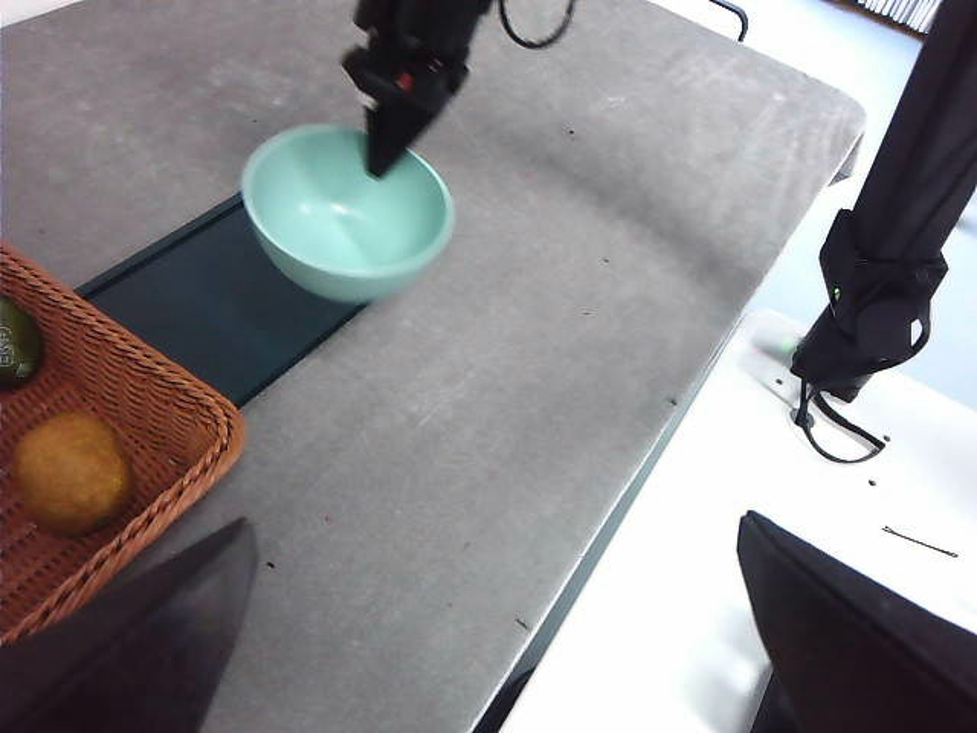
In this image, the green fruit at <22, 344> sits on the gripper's left.
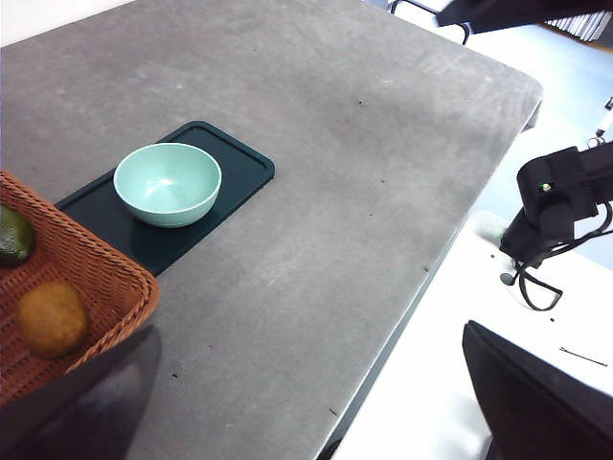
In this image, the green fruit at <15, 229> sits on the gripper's left.
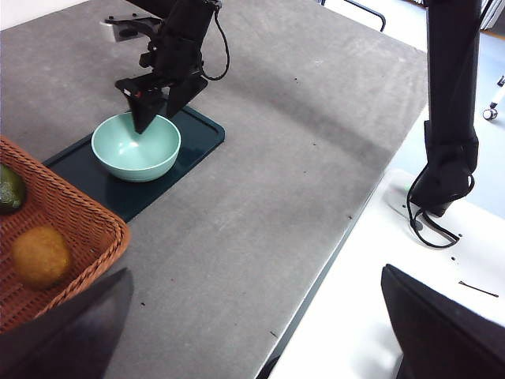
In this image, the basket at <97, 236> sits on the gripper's left.
